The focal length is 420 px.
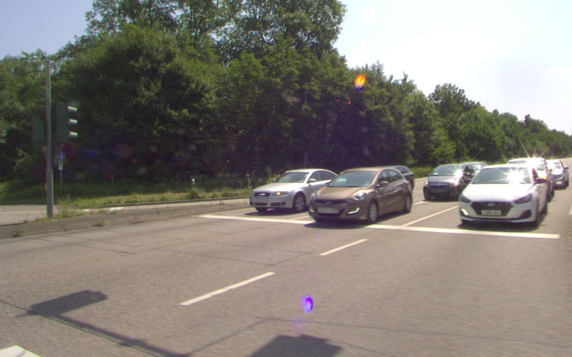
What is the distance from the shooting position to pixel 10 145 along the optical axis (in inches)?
1385

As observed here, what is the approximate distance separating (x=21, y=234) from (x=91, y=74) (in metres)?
20.6

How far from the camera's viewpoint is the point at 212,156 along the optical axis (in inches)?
1165

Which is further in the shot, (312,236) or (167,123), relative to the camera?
(167,123)

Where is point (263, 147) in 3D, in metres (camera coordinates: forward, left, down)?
(35.19, 1.76, -2.53)

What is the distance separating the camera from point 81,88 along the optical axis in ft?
96.6

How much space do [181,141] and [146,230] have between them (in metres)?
18.7

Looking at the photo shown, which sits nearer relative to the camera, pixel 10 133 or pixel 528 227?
pixel 528 227

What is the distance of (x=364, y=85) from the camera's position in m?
33.1

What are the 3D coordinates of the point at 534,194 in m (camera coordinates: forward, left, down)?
(9.08, -5.75, 0.38)

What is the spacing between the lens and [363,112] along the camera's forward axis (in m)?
32.2

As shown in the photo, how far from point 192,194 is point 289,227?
42.7 feet

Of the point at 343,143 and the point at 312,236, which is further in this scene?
the point at 343,143

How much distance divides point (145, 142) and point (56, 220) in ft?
54.2

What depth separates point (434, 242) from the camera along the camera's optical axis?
7.94 m

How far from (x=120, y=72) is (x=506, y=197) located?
88.7ft

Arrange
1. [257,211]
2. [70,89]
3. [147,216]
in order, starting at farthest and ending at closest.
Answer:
[70,89] → [257,211] → [147,216]

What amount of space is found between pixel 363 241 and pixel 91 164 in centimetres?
2528

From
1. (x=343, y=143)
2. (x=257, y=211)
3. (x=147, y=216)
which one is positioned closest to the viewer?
(x=147, y=216)

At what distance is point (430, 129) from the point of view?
4766cm

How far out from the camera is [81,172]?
29.3 meters

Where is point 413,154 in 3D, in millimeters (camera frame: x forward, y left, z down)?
(46526, -14791, -2656)

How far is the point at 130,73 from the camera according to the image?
28563 millimetres
